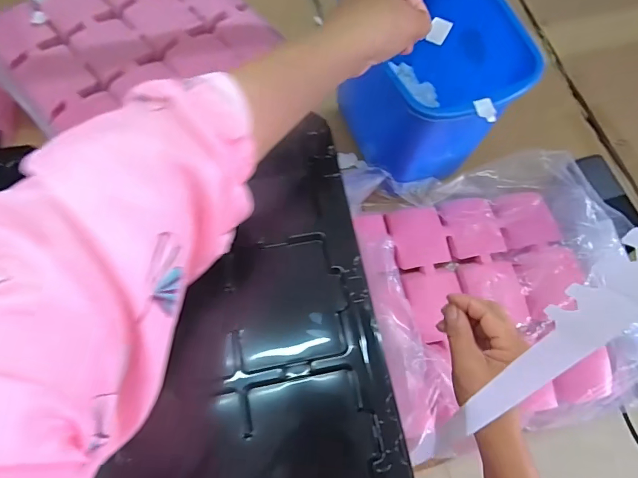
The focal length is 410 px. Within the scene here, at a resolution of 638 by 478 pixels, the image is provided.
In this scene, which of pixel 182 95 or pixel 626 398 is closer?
pixel 182 95

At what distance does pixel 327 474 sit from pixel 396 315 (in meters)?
0.25

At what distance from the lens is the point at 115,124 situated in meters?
0.20

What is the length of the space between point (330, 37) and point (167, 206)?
0.15m

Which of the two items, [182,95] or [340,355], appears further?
[340,355]

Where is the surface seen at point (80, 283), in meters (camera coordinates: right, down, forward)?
(-0.097, 0.018, 0.167)

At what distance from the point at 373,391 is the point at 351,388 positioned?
0.055ft

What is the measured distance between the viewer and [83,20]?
0.58 m

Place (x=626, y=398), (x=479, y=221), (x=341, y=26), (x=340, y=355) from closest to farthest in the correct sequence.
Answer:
(x=341, y=26) → (x=340, y=355) → (x=626, y=398) → (x=479, y=221)

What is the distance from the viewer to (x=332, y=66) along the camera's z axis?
0.27 metres

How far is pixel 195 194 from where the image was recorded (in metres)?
0.21

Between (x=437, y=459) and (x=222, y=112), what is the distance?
0.49 m

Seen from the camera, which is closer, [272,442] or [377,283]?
[272,442]

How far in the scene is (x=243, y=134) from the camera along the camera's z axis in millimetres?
228

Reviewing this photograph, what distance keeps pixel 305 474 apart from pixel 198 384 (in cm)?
9.9

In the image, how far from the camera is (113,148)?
188 millimetres

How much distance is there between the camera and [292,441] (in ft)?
0.93

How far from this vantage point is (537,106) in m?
0.76

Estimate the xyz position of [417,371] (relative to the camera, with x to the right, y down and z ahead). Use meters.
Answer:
(0.113, 0.152, 0.458)

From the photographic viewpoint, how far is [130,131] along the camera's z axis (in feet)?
0.63

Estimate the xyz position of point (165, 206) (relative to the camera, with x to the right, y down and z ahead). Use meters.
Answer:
(-0.072, -0.015, 0.194)

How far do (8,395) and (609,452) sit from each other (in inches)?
64.41

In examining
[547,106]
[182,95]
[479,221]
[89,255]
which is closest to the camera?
[89,255]
